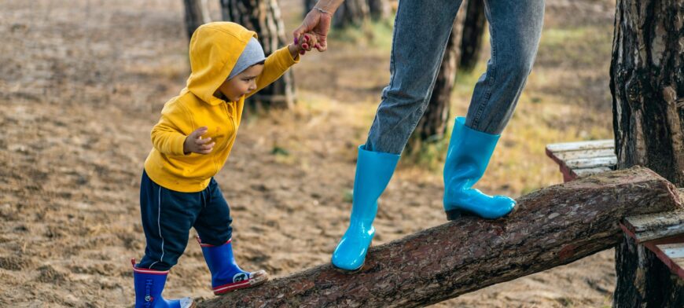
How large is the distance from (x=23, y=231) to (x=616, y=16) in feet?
11.0

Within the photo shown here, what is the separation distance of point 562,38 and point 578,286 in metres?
7.66

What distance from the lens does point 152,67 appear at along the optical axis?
923 cm

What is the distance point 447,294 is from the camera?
9.71 feet

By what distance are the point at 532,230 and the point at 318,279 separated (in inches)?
33.2

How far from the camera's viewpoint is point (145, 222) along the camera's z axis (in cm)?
286

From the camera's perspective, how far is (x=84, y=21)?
11.6 metres

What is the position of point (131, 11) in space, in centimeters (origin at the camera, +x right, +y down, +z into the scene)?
(-359, -244, 1302)

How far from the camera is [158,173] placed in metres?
2.81

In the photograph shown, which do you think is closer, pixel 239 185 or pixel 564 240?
pixel 564 240

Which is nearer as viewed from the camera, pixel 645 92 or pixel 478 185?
pixel 645 92

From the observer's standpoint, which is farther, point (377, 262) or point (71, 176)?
point (71, 176)

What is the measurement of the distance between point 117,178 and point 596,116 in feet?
16.0

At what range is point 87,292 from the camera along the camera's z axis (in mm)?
3746

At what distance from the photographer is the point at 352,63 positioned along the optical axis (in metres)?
10.3

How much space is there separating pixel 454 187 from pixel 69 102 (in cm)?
532

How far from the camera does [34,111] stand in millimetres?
6805

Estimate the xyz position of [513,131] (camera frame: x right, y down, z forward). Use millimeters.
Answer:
(1650, -216, 7355)

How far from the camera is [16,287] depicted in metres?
3.64

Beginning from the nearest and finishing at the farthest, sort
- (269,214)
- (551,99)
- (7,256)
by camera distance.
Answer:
1. (7,256)
2. (269,214)
3. (551,99)

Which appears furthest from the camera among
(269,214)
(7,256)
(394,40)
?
(269,214)

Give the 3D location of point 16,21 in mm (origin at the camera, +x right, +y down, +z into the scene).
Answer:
(-4750, -1931, 11109)

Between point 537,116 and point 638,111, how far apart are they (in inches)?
188
